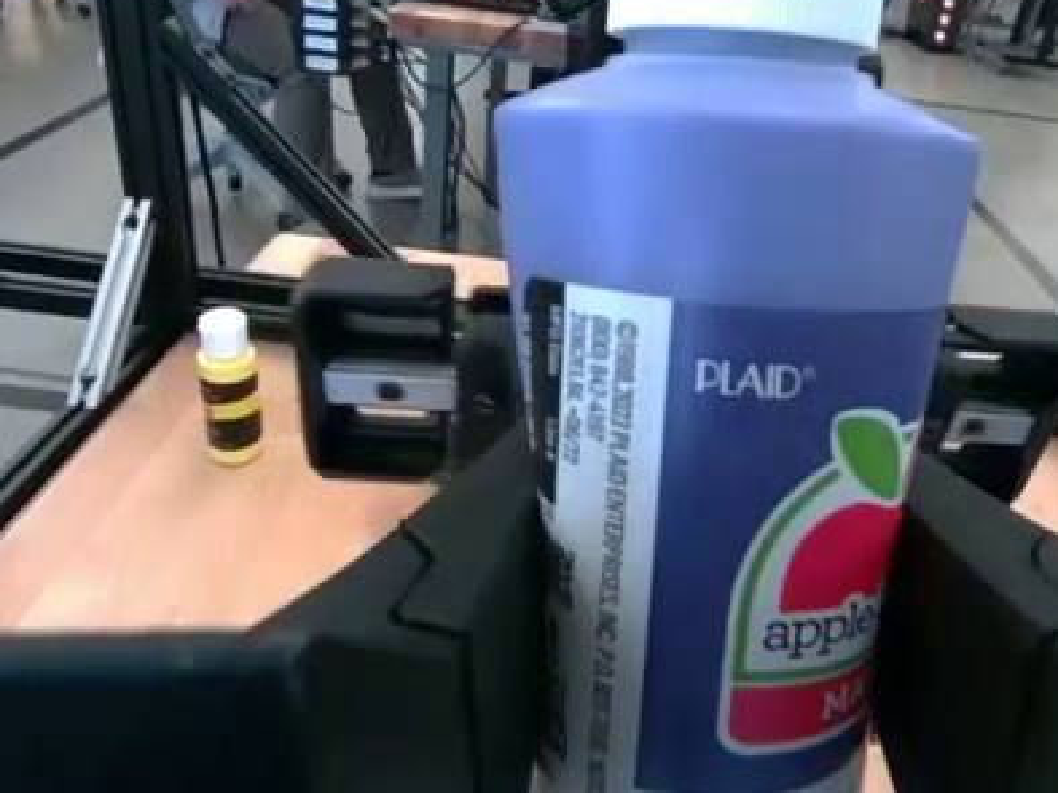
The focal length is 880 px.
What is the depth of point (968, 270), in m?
3.108
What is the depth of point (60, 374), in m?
1.946
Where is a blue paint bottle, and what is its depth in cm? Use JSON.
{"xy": [739, 192], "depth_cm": 6.9}
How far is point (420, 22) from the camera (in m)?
1.793
